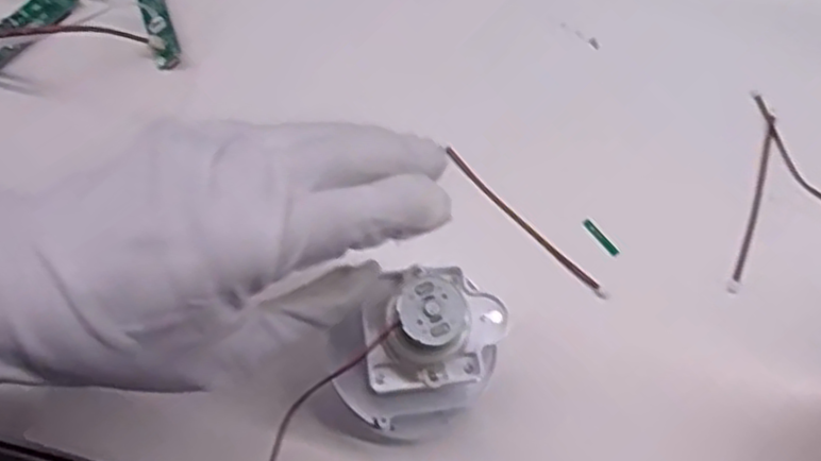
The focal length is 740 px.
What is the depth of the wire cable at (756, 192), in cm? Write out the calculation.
Opposite edges: (761, 95), (736, 292)
Real size ≈ 10.1 cm
Size in the image = sqrt((761 - 736)^2 + (292 - 95)^2) = 199 px
Depth = focal length * real size / size in the image = 740 * 10.1 / 199 = 37.6 cm
